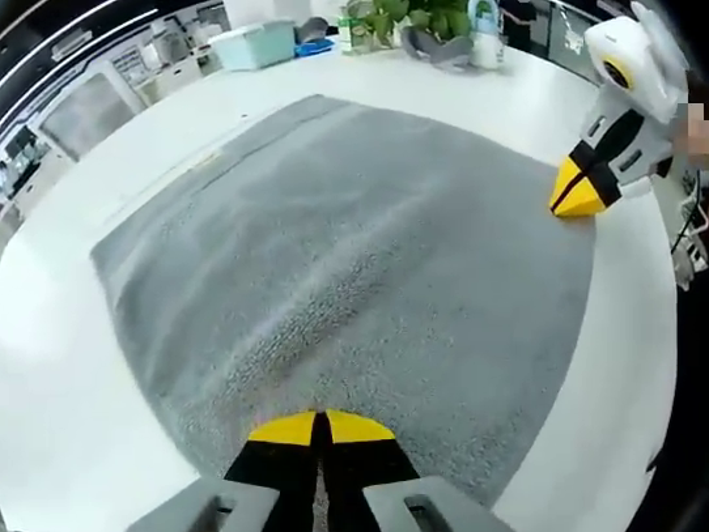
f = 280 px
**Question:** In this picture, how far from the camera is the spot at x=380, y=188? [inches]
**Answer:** Roughly 7.8 in from the viewpoint.

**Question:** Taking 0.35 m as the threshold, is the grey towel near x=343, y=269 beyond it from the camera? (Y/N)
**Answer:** N

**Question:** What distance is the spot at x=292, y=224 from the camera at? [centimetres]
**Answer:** Somewhere near 18.1 cm.

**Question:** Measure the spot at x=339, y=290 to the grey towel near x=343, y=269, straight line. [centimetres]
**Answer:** Looks like 1.4 cm.

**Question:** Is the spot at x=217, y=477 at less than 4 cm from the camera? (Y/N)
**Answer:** N

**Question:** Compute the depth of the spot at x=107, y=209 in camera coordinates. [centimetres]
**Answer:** 24.6 cm from the camera.

